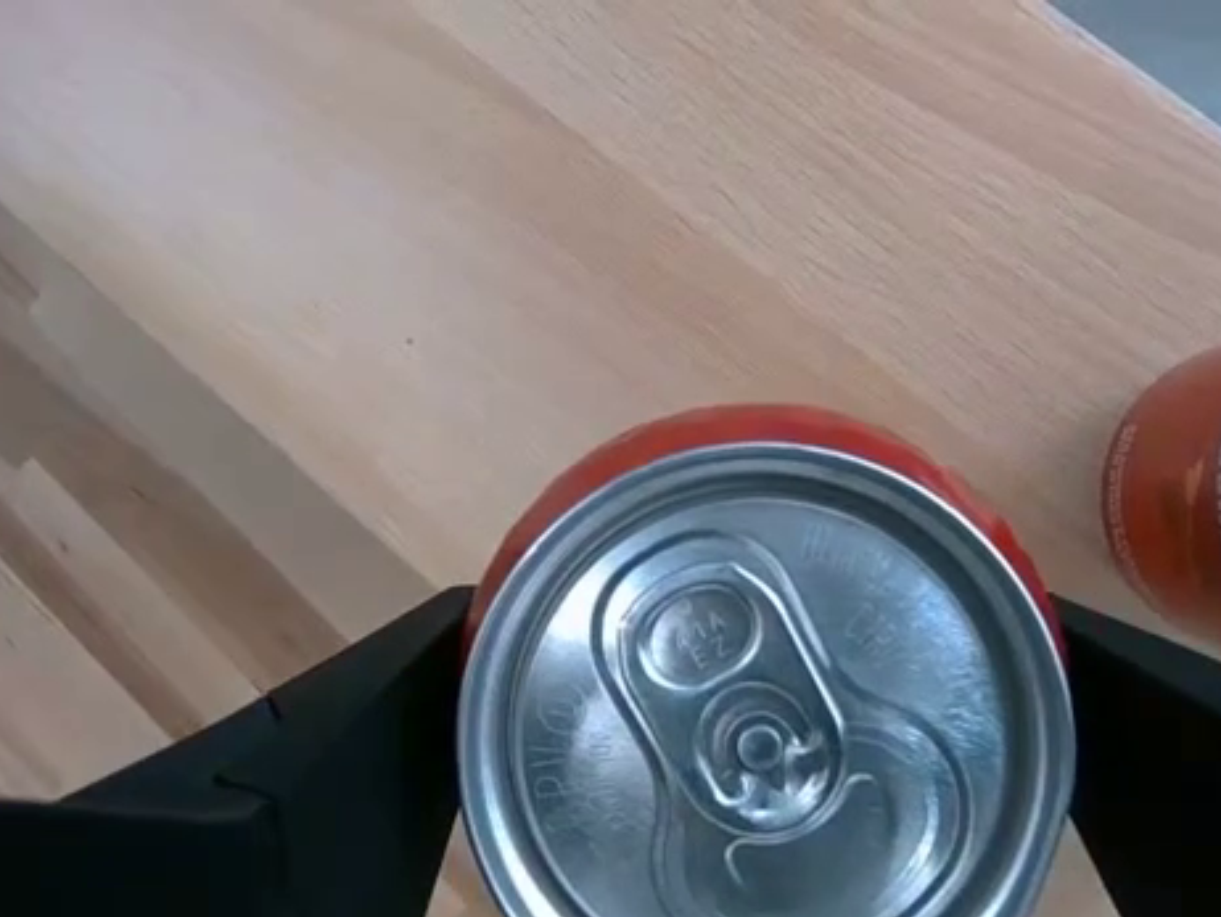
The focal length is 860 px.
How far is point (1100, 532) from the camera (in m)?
0.188
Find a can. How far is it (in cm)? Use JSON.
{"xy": [765, 717], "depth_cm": 7.1}
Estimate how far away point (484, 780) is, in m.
0.073
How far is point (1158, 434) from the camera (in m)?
0.161
